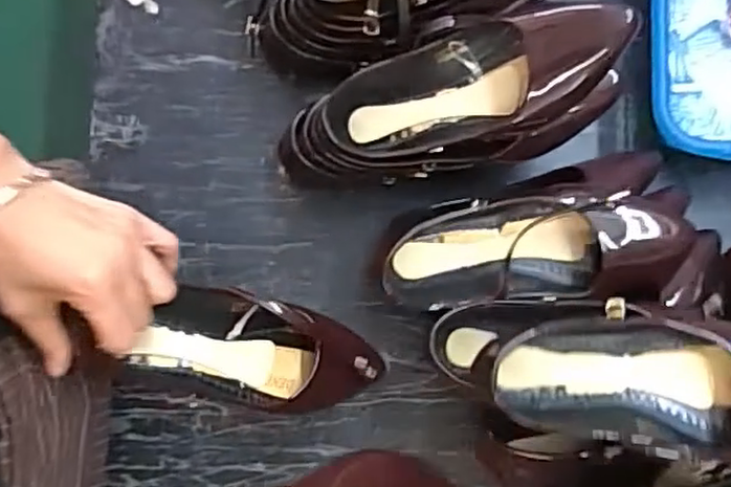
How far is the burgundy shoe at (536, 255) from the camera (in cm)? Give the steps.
Edges: (384, 259), (694, 239)
Actual size parallel to the image plane ≈ 24.1 cm
Size in pixels = √((694 - 384)² + (259 - 239)²) = 311 px
Focal length ≈ 700 px
Distance = focal length × actual size / size in pixels = 700 × 24.1 / 311 = 54.2 cm
